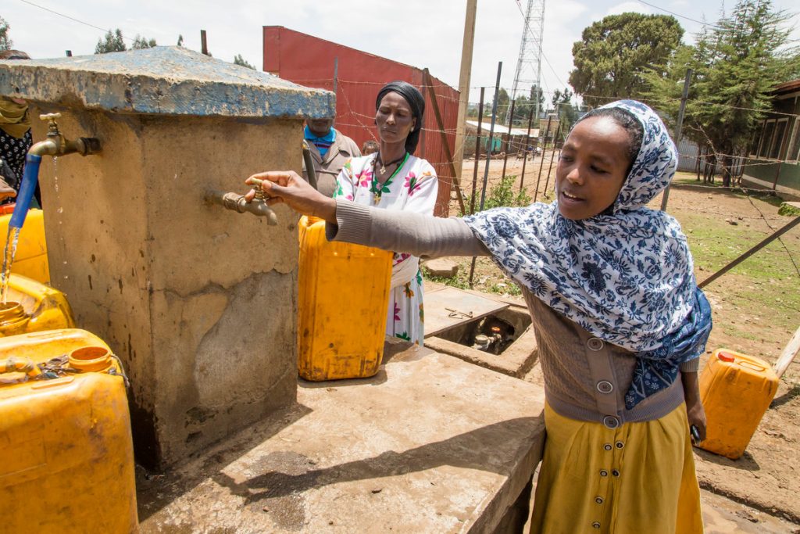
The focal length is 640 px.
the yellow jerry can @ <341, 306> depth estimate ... 1.8 m
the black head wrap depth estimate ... 2.2 m
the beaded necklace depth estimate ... 2.2 m
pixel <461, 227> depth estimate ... 1.5 m
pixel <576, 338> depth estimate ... 1.6 m
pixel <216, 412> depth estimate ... 1.5 m
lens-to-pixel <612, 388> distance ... 1.6 m
